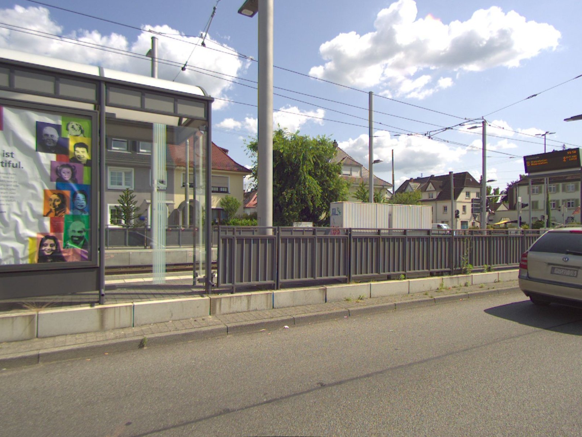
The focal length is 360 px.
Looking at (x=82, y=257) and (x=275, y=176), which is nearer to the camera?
(x=82, y=257)

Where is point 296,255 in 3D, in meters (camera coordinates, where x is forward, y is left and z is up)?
(5.82, -0.09, -0.57)

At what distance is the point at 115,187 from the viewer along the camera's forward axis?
28127mm

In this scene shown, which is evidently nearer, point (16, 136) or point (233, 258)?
point (16, 136)

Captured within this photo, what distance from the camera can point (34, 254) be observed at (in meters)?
4.09

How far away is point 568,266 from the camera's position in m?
5.40

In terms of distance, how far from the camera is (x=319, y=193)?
32.7 meters

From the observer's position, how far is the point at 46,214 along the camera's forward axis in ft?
13.6

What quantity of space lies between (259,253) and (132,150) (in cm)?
2747

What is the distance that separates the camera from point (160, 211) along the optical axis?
4.81 meters

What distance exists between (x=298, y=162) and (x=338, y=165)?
417cm

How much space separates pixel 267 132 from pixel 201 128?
108 centimetres

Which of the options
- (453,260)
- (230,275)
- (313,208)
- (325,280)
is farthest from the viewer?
(313,208)

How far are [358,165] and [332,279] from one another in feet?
125

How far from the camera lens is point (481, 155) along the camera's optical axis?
26.7 meters

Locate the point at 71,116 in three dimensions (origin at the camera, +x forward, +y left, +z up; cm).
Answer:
(428, 263, 117)

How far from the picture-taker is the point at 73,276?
4321 mm

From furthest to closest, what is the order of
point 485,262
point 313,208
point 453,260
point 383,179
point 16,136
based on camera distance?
point 383,179 > point 313,208 > point 485,262 > point 453,260 > point 16,136

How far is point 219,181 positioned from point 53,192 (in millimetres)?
29163

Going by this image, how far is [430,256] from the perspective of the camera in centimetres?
753

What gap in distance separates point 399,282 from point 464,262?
89.1 inches

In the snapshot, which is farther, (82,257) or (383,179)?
(383,179)

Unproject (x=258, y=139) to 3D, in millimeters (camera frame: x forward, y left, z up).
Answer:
(5678, 514, 1204)
